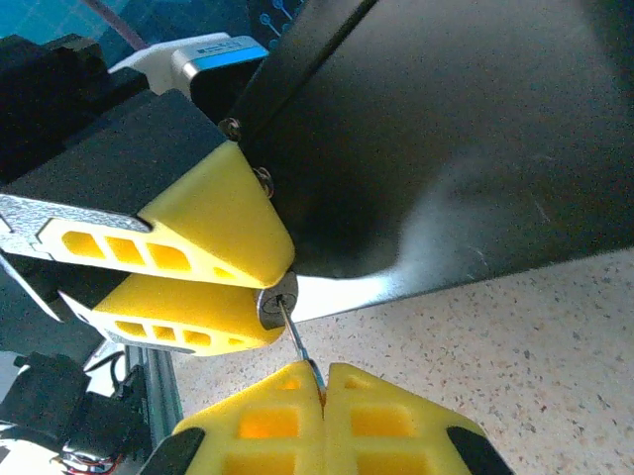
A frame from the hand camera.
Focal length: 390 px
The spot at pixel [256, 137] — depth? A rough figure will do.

Approximately 13 centimetres.

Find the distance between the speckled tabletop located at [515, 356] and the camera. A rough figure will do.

Depth: 22 centimetres.

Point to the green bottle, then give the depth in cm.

No green bottle in view, so I can't say.

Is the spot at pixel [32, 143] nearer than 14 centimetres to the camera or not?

Yes.

